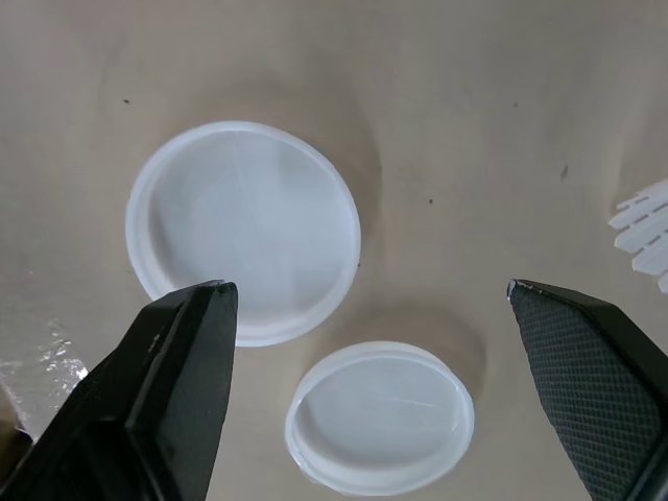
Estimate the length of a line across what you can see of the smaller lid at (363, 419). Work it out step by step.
Real size ≈ 6.1 cm
Opposite edges: (286, 419), (474, 419)
Size in the image = 474 - 286 = 188 px
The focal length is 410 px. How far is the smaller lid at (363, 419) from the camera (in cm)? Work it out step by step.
Distance from the camera = focal length * real size / size in the image = 410 * 6.1 / 188 = 13.3 cm
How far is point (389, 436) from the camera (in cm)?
13.9
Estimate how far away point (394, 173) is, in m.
0.110
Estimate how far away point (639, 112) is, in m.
0.109
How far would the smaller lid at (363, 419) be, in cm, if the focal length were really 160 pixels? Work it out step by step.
Distance from the camera = focal length * real size / size in the image = 160 * 6.1 / 188 = 5.2 cm
